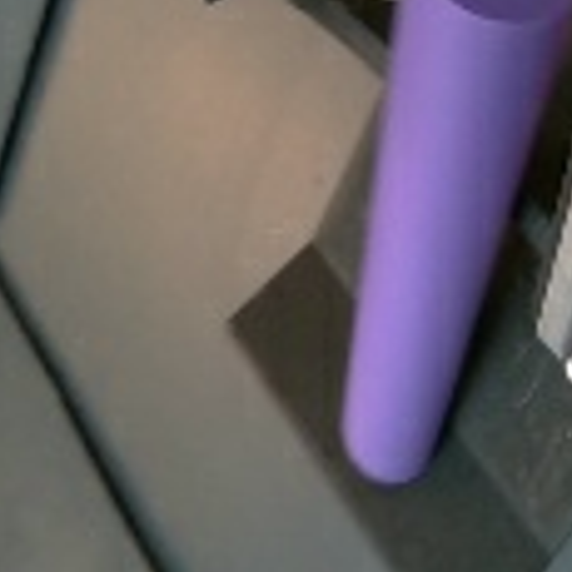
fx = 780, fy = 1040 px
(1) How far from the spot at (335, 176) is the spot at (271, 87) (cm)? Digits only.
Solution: 4
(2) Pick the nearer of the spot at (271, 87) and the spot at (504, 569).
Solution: spot at (504, 569)
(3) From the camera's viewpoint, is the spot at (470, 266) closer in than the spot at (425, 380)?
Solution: yep
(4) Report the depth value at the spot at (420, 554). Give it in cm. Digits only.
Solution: 25
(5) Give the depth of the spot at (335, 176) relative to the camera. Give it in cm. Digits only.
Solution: 29
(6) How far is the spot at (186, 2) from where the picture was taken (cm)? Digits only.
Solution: 33
